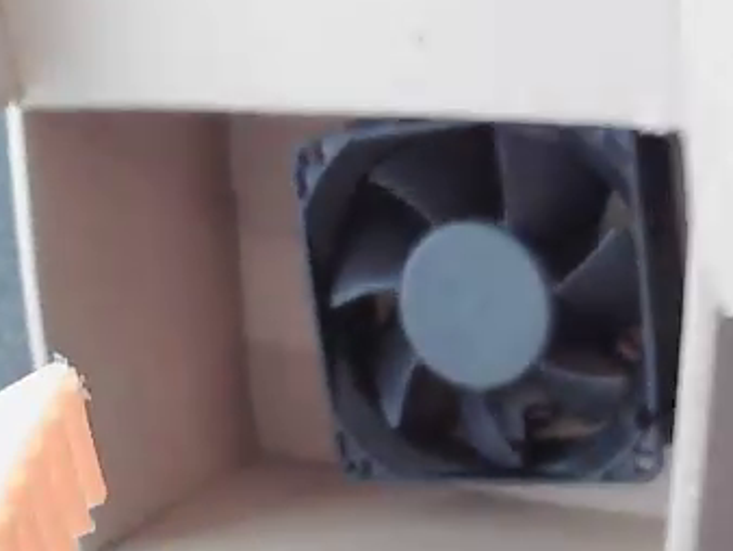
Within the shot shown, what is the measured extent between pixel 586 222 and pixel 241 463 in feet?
0.47

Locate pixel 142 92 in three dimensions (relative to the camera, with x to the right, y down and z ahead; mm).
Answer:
(-48, -38, 248)

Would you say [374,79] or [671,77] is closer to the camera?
[671,77]

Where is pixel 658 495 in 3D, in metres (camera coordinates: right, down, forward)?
(0.079, 0.061, 0.318)

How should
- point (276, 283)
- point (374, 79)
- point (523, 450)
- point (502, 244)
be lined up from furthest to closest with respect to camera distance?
1. point (276, 283)
2. point (523, 450)
3. point (502, 244)
4. point (374, 79)

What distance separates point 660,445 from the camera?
29.7cm

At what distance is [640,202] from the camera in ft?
0.90

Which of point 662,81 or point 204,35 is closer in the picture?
point 662,81

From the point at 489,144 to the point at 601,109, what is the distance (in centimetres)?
9.5

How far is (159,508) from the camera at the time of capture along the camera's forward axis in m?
0.34

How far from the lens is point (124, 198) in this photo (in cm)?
31.5

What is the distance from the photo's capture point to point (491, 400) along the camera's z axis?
31.0 cm

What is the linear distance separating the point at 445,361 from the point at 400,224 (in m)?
0.04

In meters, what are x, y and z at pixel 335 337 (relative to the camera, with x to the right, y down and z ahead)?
(-0.009, 0.017, 0.322)

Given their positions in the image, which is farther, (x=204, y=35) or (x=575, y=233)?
(x=575, y=233)

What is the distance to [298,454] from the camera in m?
0.38

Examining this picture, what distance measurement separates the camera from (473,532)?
31.9 cm

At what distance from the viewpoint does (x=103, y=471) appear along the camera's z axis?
0.32 meters

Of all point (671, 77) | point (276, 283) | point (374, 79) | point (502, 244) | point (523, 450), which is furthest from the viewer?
point (276, 283)

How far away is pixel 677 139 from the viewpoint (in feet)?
0.93

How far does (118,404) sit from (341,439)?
63 mm

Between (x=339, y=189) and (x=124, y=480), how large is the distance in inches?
4.05

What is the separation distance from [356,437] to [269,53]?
13.1 centimetres
